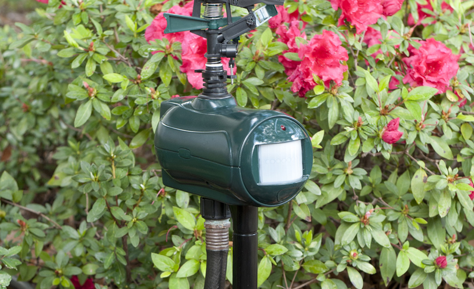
1. What gripper opening do I need for the green leaf located at (387, 264)?
That'd be about 0.024 meters.
2. Ignore everything else; how wide is the pink flower cluster located at (312, 58)?
Just about 0.096 meters.
3. Compute the real length of the green leaf located at (387, 264).
Probably 0.055 meters.
4. How big is the dark green plastic casing located at (224, 150) along its longest side?
0.173 meters, roughly.
5. the dark green plastic casing located at (224, 150) or the green leaf located at (387, 264) nearer to camera
The dark green plastic casing is closer.
6. If you stretched a string from the white sensor lens located at (280, 162) straight to the dark green plastic casing located at (224, 150), how long would it be?
0.062 meters
7. What's the minimum gripper opening that fits around the white sensor lens located at (280, 162)?
Somewhere near 0.051 meters.
8. How about the dark green plastic casing located at (224, 150), does it exceed 0.074 meters across?
Yes.
